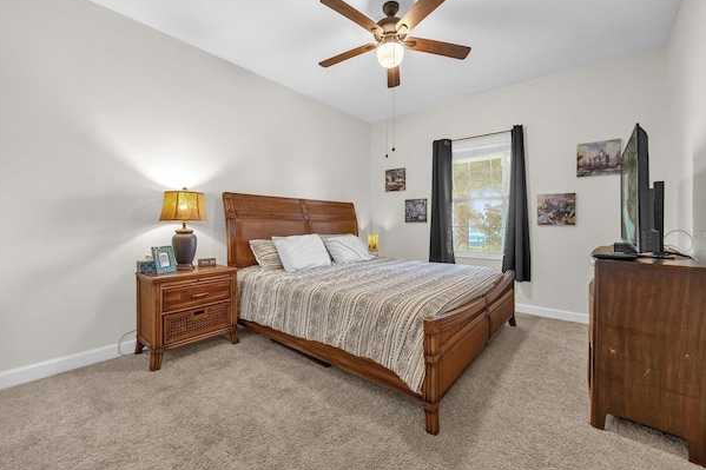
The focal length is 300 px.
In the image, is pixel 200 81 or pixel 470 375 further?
pixel 200 81

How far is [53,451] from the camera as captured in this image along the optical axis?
4.93ft

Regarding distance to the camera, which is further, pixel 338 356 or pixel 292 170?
pixel 292 170

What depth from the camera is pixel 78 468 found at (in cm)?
140

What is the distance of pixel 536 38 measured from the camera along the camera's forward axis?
2.90m

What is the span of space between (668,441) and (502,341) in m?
1.35

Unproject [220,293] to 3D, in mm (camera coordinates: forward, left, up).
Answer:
(2713, 1195, -533)

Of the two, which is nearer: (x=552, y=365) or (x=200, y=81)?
(x=552, y=365)

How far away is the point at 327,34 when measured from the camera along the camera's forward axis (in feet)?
9.24

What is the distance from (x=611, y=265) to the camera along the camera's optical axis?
5.33 ft

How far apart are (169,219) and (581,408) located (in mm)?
3277

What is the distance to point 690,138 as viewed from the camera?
2289mm

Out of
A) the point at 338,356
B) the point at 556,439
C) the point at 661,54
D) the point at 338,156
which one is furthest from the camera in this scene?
the point at 338,156

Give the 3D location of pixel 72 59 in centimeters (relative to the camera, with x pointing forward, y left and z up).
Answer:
(235, 221, 138)

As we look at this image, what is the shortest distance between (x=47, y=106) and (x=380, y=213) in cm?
414

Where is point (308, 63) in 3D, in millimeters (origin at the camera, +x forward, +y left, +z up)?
(3353, 502, 1924)

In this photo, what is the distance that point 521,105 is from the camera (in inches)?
151

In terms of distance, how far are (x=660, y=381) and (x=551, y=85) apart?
11.1 ft

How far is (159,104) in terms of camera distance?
2830 mm

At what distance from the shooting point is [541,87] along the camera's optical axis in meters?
3.69

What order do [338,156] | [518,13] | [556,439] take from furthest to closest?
1. [338,156]
2. [518,13]
3. [556,439]

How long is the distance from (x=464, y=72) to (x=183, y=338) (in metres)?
4.01

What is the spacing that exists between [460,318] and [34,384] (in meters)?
2.99
